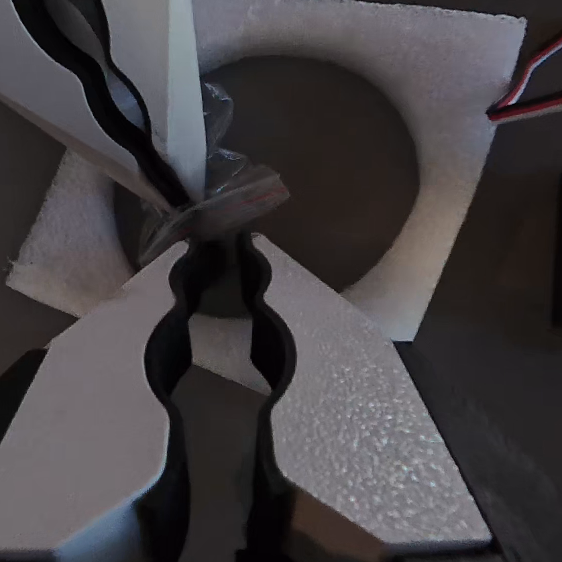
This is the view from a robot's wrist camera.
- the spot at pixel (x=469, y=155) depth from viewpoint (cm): 14.6
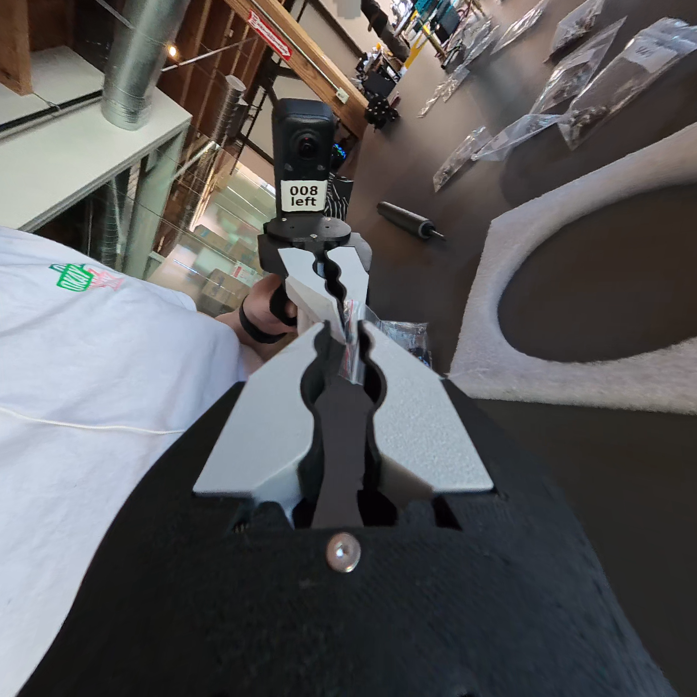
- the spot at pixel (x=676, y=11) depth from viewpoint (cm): 16.3
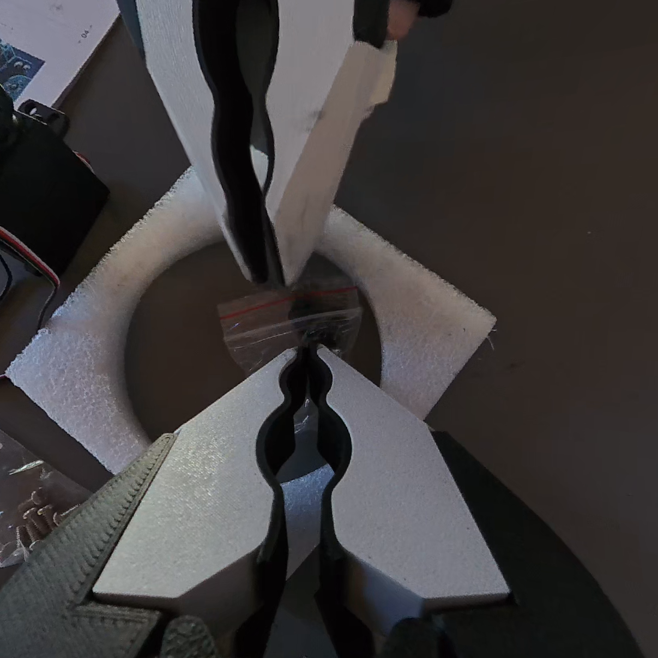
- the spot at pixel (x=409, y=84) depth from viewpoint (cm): 18.5
